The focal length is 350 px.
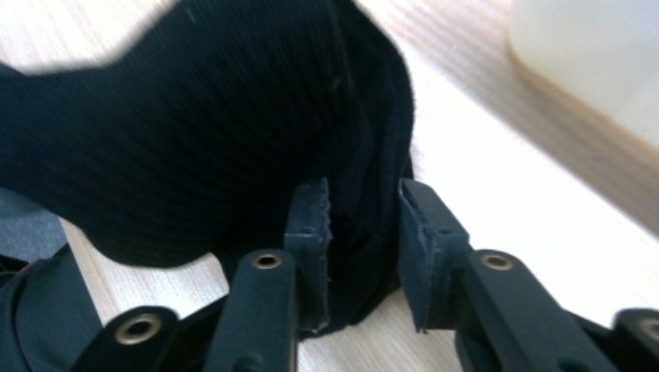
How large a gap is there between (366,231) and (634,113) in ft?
0.315

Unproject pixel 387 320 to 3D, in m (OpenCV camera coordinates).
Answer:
(0.020, 0.047, 0.121)

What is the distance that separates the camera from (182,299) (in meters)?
0.142

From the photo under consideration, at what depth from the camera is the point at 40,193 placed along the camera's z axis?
0.066m

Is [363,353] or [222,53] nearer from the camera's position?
[222,53]

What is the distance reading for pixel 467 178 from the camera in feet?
0.427

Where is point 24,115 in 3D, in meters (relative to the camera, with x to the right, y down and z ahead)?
(-0.056, -0.013, 0.063)

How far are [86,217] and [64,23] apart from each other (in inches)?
8.77

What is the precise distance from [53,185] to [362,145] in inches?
2.67

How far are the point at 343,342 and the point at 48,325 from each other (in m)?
0.204

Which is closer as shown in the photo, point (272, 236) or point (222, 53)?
point (222, 53)

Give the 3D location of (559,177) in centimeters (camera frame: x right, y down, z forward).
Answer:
(8.2, -0.3, 12.2)

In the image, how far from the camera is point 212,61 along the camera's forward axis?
2.59 inches

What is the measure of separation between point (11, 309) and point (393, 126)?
284 millimetres

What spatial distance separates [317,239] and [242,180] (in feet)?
0.094

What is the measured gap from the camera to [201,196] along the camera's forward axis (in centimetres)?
7.8

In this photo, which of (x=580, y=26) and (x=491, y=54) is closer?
(x=580, y=26)

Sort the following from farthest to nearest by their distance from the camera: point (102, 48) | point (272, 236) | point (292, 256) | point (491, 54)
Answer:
point (102, 48) > point (491, 54) > point (272, 236) > point (292, 256)

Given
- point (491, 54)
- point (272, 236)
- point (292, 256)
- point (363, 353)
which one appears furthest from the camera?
point (491, 54)

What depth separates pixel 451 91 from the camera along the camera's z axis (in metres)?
0.143

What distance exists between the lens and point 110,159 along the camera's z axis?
7.2 cm

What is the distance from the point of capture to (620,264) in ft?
0.360

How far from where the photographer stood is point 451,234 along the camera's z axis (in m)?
0.064
